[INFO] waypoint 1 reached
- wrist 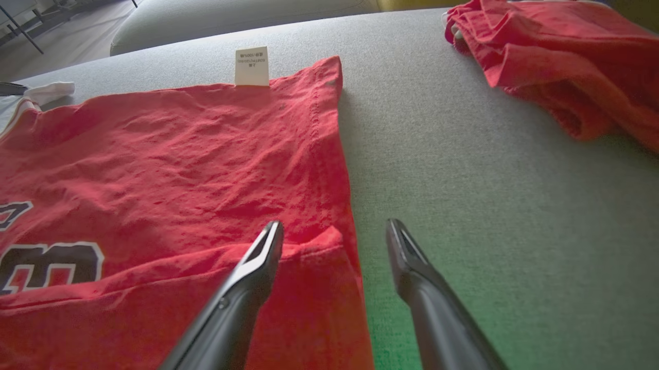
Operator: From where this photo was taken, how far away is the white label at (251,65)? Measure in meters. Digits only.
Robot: 0.203
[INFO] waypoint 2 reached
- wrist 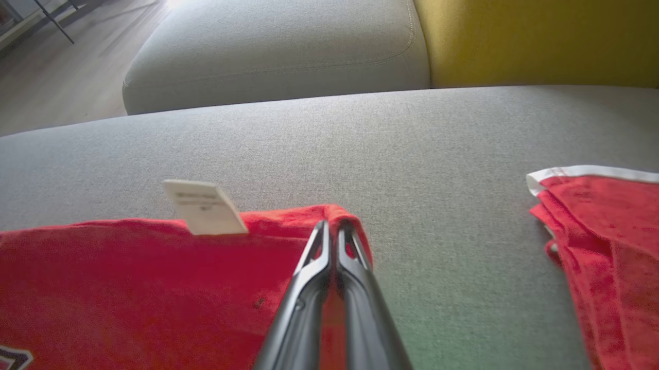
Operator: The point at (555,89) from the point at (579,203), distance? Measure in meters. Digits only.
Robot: 0.178
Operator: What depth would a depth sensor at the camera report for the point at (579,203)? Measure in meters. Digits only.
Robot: 0.138
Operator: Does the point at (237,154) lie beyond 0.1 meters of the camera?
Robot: yes
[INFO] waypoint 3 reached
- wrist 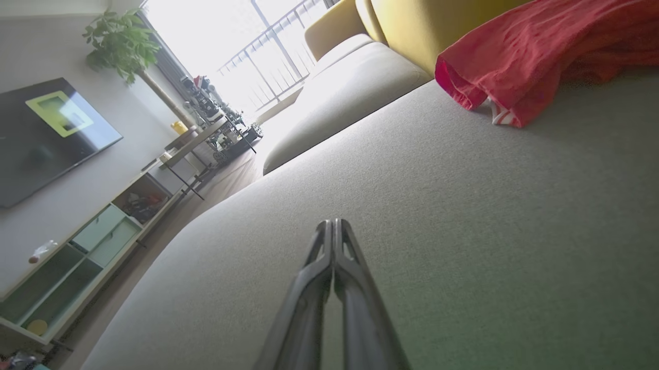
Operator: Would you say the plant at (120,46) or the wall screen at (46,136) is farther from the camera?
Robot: plant
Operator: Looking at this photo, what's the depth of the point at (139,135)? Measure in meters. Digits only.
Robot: 2.940
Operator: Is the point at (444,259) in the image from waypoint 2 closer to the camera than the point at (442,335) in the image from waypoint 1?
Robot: no
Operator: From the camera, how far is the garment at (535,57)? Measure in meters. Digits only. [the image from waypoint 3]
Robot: 0.210
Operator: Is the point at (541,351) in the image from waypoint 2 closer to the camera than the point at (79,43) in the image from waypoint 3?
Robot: yes
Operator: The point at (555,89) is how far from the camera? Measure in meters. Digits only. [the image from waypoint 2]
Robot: 0.251
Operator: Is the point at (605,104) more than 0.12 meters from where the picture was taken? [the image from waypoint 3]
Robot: yes
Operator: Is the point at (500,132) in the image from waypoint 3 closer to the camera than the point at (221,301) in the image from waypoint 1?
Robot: no
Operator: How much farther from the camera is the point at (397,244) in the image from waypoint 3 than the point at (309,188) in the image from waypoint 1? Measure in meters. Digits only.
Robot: 0.068
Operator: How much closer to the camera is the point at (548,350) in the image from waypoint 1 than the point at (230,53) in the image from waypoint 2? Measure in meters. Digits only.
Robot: 0.323
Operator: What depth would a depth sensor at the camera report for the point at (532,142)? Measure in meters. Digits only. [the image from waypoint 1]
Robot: 0.158
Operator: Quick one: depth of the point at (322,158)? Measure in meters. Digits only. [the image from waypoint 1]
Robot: 0.142
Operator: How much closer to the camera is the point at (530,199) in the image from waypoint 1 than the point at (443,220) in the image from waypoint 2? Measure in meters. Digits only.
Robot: 0.037
